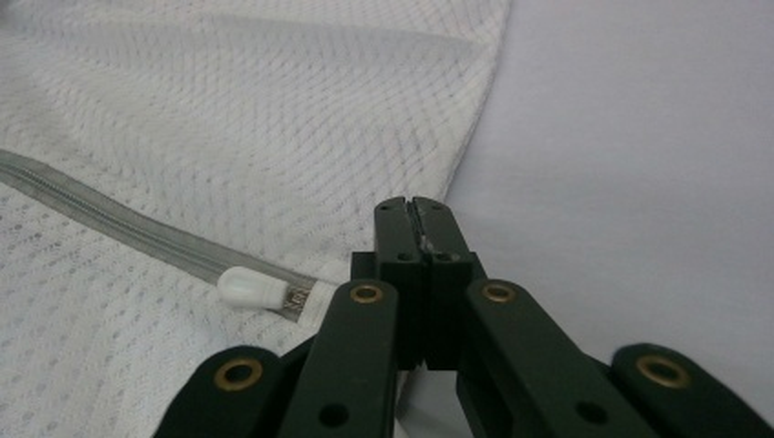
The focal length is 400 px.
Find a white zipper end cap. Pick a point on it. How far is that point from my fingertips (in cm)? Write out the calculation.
Where the fingertips would meet: at (417, 241), depth ≈ 11.2 cm
White zipper end cap: at (247, 285), depth ≈ 11.2 cm
Forward = object depth - fingertip depth = 11.2 - 11.2 = 0.0 cm
Right of the fingertips ≈ -4.8 cm
Down from the fingertips ≈ 1.2 cm
Distance = √(forward² + right² + down²) = √(0.0² + (-4.8)² + 1.2²) = 4.9 cm
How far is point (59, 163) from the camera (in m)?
0.178
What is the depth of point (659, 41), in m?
0.160
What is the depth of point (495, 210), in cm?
13.0
